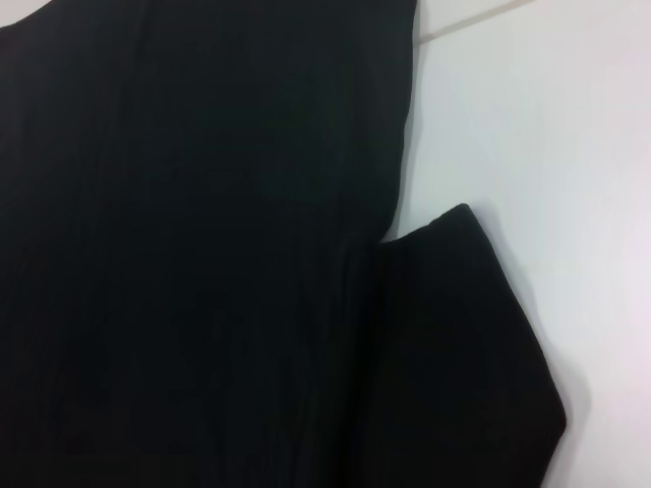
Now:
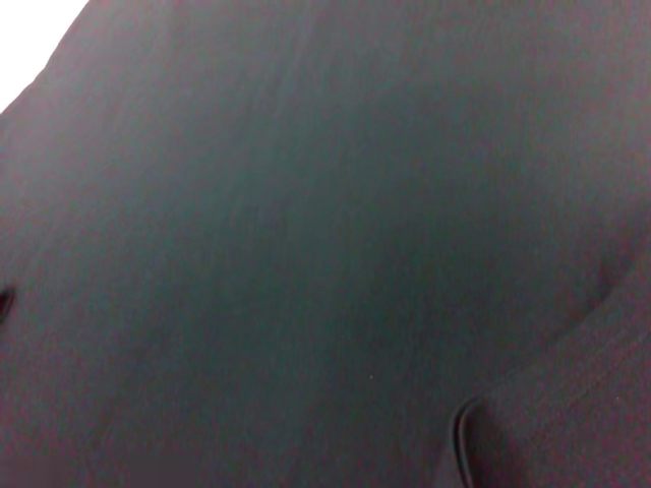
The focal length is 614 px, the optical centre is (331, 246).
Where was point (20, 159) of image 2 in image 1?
out of view
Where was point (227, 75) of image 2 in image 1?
[61, 165]
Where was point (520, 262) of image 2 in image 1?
[255, 252]
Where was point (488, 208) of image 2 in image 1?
[235, 218]
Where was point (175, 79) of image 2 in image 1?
[25, 179]
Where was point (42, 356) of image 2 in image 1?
out of view
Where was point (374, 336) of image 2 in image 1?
[170, 336]
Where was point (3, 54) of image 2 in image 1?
out of view
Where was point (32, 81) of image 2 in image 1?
out of view
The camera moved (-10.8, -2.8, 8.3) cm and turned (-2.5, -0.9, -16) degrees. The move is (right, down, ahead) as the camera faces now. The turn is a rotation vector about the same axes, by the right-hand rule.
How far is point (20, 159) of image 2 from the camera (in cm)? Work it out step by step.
In image 1: out of view, so can't triangulate
Depth by eye ≈ 45.9 cm
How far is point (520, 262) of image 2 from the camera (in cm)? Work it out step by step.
In image 1: (255, 252)
Lens distortion: small
Without the rotation = (255, 252) rotated by (2.5, 0.9, 16) degrees = (270, 206)
Disparity in x = 270 - 520 = -250 px
Pixels from centre = 270 - 331 = -61 px
Depth = (focal length * move right - pixels from centre * move ahead) / disparity = (614 * (-10.8) - (-61) * 8.3) / (-250) = (-6631.2 - (-506.3)) / (-250) = -6124.9 / (-250) = 24.5 cm
